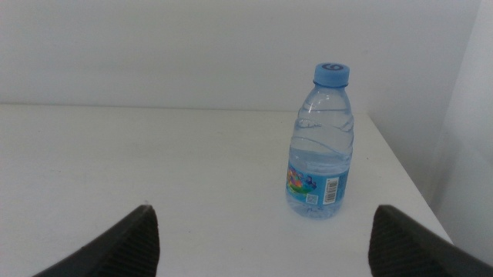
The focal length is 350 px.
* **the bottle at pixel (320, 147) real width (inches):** 2.4
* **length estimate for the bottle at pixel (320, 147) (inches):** 6.3
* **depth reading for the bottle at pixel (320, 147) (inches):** 13.3
